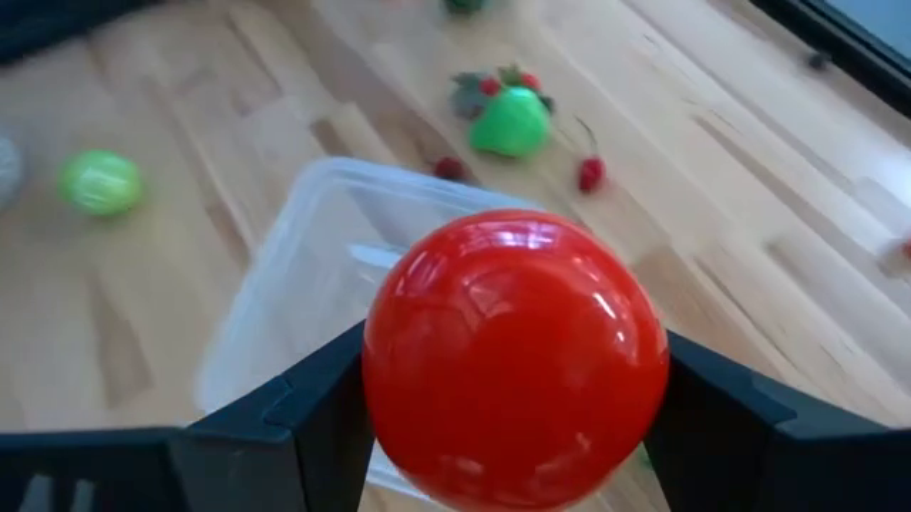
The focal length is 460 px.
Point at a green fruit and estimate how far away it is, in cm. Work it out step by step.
Location: (100, 177)
Endpoints: (100, 151), (100, 215)
Size in pixels = 215 - 151 = 64 px
True size ~ 4.9 cm
Distance from the camera = focal length * true size / size in pixels = 460 * 4.9 / 64 = 35.2 cm
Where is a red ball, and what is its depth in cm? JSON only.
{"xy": [517, 361], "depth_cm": 7.1}
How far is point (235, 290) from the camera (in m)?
0.34
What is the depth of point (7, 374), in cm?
31.7
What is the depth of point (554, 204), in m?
0.35
